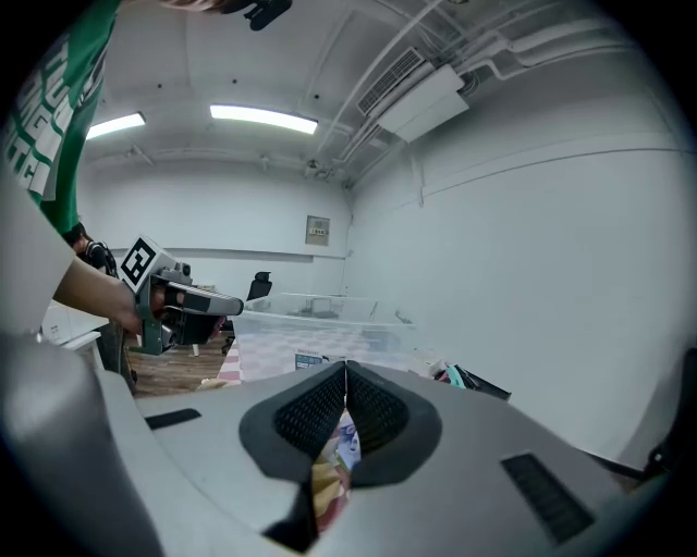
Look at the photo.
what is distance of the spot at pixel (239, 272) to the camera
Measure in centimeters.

roughly 255.4 cm

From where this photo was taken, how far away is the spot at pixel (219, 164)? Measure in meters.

roughly 2.062 m

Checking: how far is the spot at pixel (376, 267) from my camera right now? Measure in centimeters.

roughly 256.0 cm

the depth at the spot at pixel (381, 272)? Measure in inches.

roughly 96.1 in

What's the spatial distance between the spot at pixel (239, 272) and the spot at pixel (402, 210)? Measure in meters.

roughly 2.788 m

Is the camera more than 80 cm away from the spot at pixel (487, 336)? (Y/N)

Y

